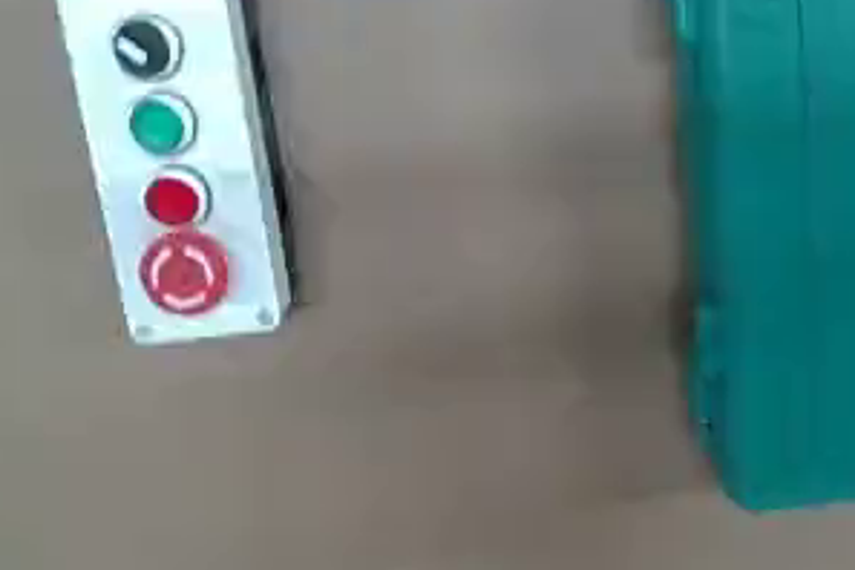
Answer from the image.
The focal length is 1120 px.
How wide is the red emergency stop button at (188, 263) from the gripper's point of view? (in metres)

approx. 0.039 metres

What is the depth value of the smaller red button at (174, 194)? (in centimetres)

approx. 48.9 centimetres

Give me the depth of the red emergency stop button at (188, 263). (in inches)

approx. 19.5 inches

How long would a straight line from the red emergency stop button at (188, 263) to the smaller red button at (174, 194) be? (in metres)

approx. 0.031 metres

